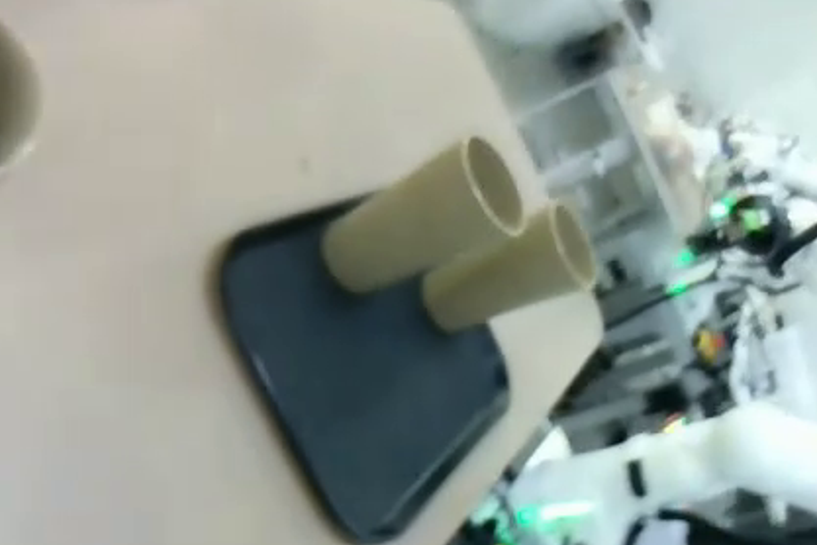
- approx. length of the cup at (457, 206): 17.1 cm
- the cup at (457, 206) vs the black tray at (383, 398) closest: the cup
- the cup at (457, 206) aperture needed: 7.3 cm
